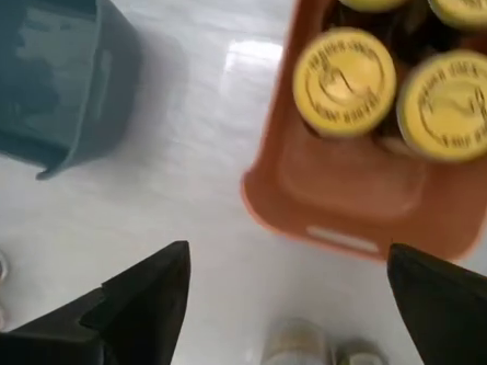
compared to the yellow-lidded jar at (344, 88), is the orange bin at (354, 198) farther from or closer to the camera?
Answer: farther
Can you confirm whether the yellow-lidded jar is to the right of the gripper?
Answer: yes
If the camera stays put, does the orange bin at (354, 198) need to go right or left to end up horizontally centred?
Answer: left
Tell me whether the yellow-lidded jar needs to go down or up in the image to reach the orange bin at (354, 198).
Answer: down
